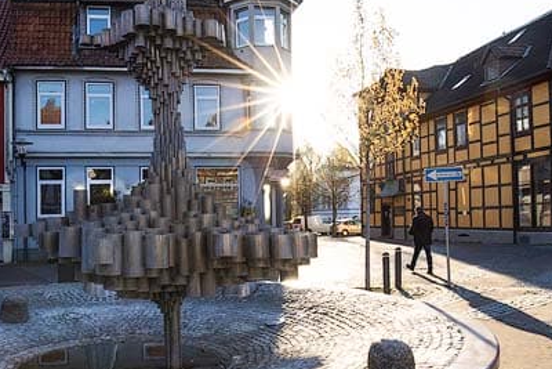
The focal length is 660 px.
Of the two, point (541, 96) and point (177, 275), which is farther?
point (541, 96)

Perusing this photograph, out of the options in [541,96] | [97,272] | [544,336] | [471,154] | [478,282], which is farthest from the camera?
[471,154]

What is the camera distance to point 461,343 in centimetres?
699

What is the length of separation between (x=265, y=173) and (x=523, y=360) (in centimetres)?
1864

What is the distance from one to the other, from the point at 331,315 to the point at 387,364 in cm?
399

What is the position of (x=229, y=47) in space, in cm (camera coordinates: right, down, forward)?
(-51, -147, 712)

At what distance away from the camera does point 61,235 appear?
567 centimetres

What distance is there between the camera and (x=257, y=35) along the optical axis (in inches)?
1036

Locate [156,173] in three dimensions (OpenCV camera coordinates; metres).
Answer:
(-1.19, -0.11, 6.44)

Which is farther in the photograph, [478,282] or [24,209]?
[24,209]

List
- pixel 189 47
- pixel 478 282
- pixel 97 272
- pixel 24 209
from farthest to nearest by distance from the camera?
pixel 24 209 > pixel 478 282 > pixel 189 47 > pixel 97 272

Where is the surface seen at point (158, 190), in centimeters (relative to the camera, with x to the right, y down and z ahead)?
(-116, 5, 632)

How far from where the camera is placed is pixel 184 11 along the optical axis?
661cm

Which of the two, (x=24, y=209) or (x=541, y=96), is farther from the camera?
(x=541, y=96)

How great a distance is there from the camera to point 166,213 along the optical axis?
20.4 ft

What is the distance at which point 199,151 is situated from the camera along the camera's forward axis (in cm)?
2597

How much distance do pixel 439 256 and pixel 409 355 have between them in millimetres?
20853

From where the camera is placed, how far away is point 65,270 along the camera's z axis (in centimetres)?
675

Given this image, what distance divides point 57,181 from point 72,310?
16047 millimetres

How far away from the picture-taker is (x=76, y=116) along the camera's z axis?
25.0m

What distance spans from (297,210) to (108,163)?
45638 millimetres

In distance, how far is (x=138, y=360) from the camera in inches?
281

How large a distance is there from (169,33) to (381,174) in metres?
40.2
